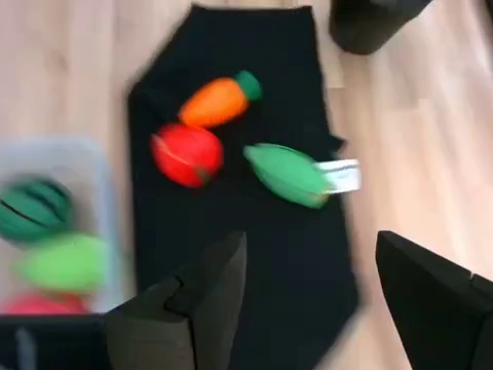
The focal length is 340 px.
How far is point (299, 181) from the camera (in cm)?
33.1
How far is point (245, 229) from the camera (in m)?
0.347
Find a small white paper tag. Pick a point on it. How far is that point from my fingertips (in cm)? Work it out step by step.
Where the fingertips would meet: at (316, 245), depth ≈ 10.9 cm
Small white paper tag: at (341, 171), depth ≈ 37.6 cm
Forward = object depth − fingertip depth = 37.6 − 10.9 = 26.7 cm
Right of the fingertips ≈ 5.4 cm
Down from the fingertips ≈ -3.7 cm
Distance = √(forward² + right² + down²) = √(26.7² + 5.4² + (-3.7)²) = 27.5 cm
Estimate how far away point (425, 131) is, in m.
0.424
